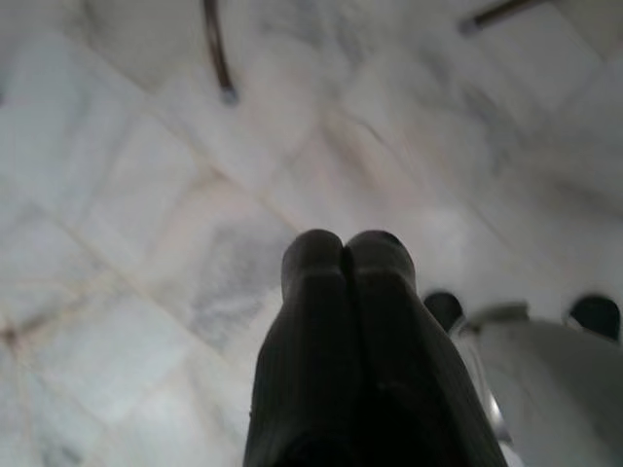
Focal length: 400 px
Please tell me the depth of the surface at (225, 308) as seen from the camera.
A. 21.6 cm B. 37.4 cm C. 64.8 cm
C
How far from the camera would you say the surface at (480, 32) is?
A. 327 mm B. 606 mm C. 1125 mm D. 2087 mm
B
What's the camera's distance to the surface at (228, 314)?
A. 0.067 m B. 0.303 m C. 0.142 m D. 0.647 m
D
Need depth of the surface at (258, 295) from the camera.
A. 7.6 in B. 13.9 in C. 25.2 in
C
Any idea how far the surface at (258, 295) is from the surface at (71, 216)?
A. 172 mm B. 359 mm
B
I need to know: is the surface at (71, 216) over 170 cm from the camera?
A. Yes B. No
B
